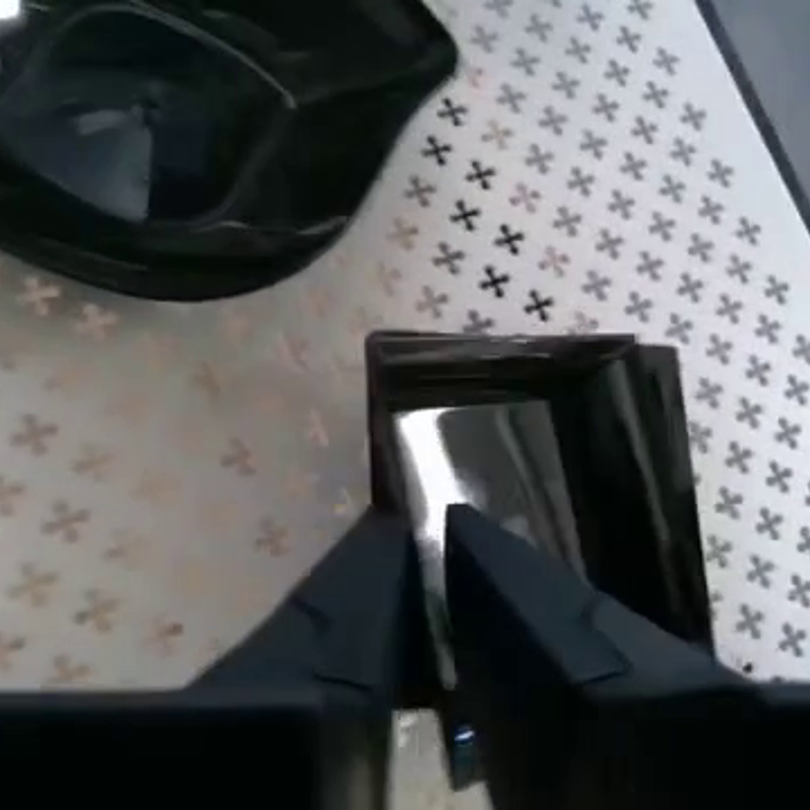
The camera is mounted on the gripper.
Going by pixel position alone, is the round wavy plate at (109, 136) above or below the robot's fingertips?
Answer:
above
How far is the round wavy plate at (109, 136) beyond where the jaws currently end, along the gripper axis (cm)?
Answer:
~3.2 centimeters
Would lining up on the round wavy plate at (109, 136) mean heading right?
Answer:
no
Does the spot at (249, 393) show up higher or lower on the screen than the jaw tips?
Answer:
higher
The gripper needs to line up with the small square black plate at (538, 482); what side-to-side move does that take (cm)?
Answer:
right: 2.1 centimeters
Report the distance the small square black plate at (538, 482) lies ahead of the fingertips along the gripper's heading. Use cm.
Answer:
~2.0 centimeters
